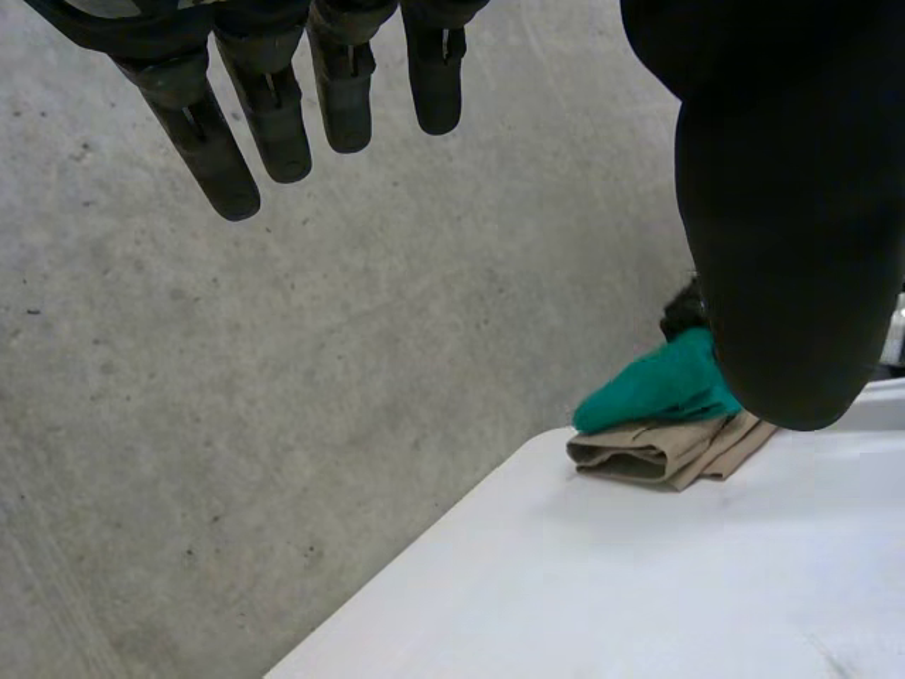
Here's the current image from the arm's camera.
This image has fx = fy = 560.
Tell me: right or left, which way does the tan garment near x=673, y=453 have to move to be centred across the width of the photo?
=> left
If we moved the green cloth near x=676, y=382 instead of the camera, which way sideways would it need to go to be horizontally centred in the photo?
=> left
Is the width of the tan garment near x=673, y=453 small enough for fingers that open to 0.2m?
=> yes
